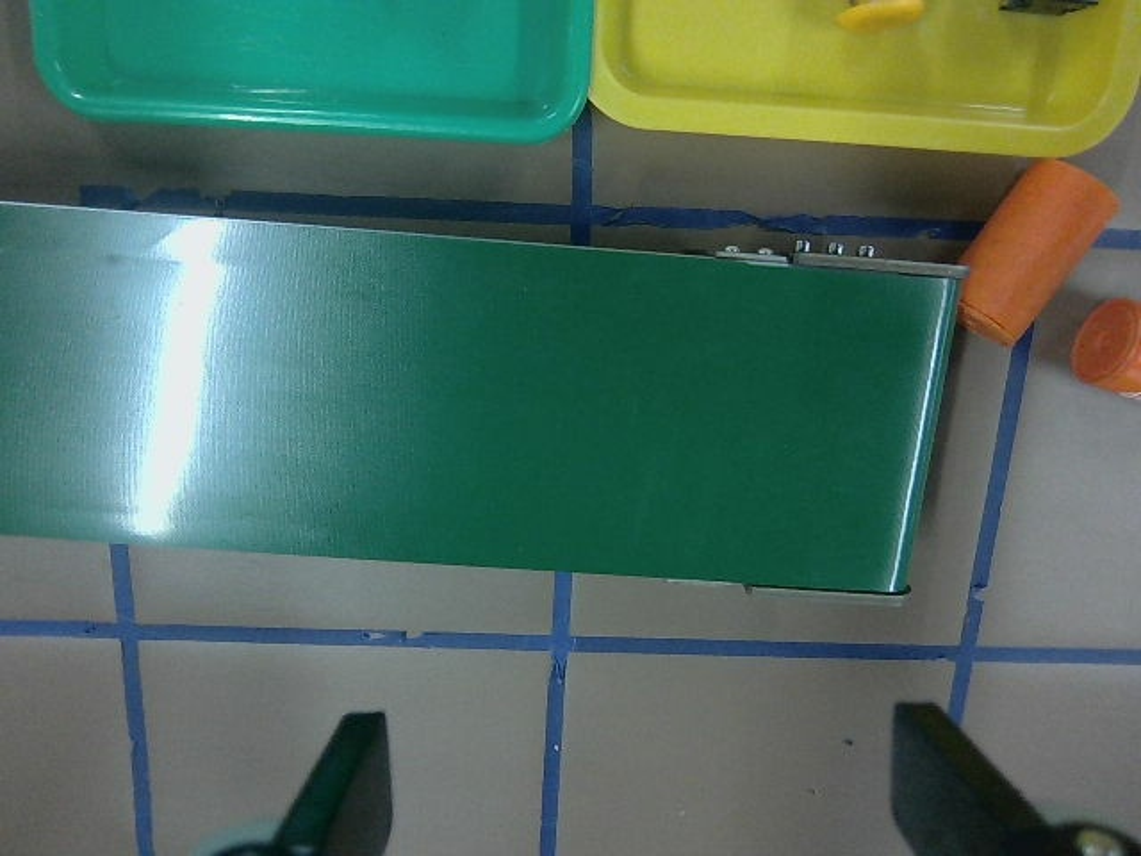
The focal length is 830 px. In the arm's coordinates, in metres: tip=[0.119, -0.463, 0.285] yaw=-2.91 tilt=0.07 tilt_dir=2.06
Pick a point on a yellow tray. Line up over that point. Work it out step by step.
Yellow tray: pixel (972, 79)
Going straight down, the gripper lands at: (591, 465)
Gap right in the image ≈ 0.191 m
Gap up in the image ≈ 0.176 m
Image right, in the arm's axes = (cos(yaw), sin(yaw)) = (cos(-2.91), sin(-2.91)) = (-0.973, -0.230)
Image up, in the arm's axes = (-sin(yaw), cos(yaw)) = (0.230, -0.973)
Move = gap right * image right + gap up * image up = 0.191 * (-0.973, -0.230) + 0.176 * (0.230, -0.973) = (-0.145, -0.215) m
Target = tip + move = (0.119, -0.463) + (-0.145, -0.215) = (-0.026, -0.678) m
Distance to move = sqrt((-0.145)^2 + (-0.215)^2) = 0.259 m
Lined up before moving (within 0.02 m)? 0.259 >= 0.02, so no
